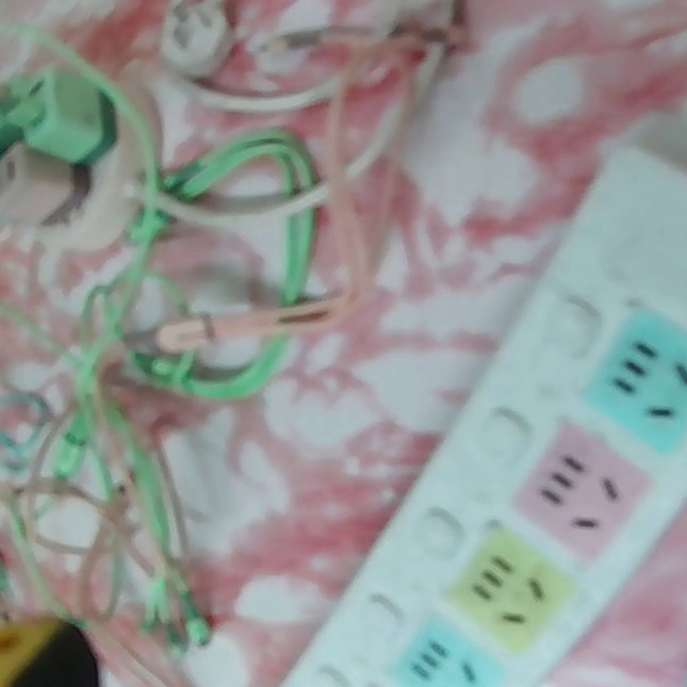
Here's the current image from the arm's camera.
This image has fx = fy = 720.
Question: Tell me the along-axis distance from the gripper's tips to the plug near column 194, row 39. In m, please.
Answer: roughly 0.296m

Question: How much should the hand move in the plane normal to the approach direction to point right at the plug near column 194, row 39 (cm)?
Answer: left: 10.4cm, up: 6.6cm

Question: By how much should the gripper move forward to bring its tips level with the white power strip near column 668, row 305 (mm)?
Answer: roughly 127mm

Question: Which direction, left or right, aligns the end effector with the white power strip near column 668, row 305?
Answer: right

